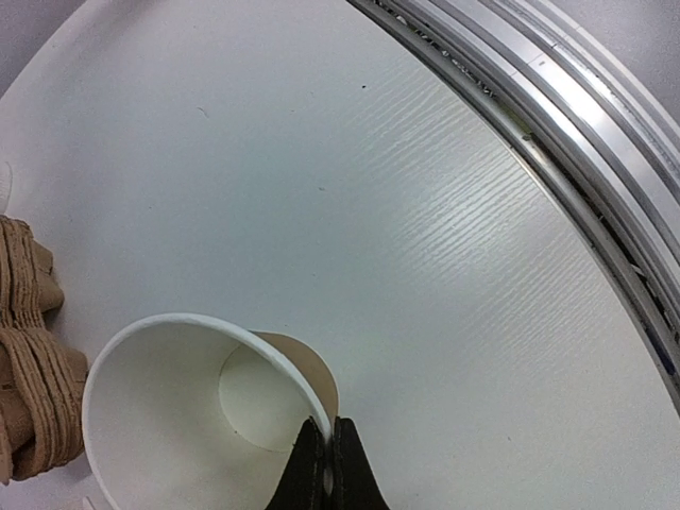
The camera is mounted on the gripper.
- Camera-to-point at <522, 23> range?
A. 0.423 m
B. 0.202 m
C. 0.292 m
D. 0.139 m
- B. 0.202 m
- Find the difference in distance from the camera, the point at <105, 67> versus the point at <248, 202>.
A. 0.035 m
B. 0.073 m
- B. 0.073 m
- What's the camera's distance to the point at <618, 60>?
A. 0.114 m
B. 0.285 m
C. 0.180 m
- C. 0.180 m
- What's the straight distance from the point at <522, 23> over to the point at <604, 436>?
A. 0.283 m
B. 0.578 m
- A. 0.283 m
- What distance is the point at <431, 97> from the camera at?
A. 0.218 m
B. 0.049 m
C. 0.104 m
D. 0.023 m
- A. 0.218 m
